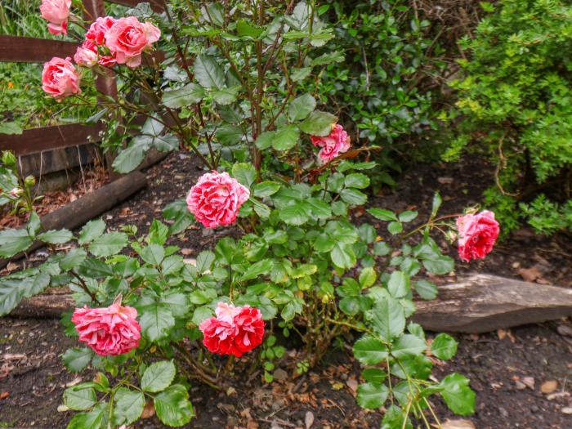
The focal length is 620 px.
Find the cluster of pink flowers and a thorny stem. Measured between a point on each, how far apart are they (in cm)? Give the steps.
Cluster of pink flowers: at (116, 42), depth ≈ 73.3 cm
Thorny stem: at (429, 224), depth ≈ 85.8 cm
Difference in the image plane ≈ 45.6 cm
Depth difference = 85.8 - 73.3 = 12.5 cm
Straight-line distance = √(difference in the image plane² + depth difference²) = √(45.6² + 12.5²) = 47.3 cm
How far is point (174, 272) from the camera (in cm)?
78.9
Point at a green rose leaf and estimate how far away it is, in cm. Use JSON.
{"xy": [386, 318], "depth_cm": 70.2}
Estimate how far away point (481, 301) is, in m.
1.09
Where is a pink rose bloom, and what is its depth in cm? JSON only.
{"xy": [108, 328], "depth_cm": 66.5}
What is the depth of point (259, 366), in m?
1.01
